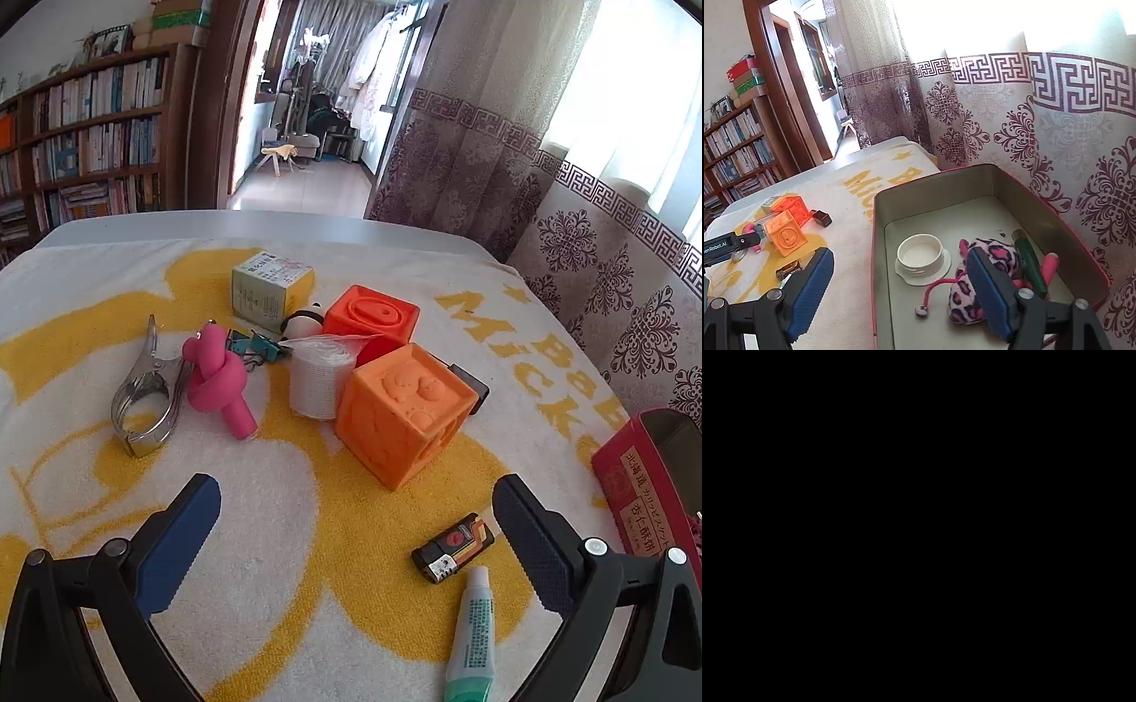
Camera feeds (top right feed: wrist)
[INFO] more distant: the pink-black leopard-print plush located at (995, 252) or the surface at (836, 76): surface at (836, 76)
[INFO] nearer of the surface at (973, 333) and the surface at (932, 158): surface at (973, 333)
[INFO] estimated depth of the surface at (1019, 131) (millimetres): 334
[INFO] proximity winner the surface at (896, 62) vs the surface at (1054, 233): surface at (1054, 233)
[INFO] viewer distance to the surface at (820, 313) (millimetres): 190
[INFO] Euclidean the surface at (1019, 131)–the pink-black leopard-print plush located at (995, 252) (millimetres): 236
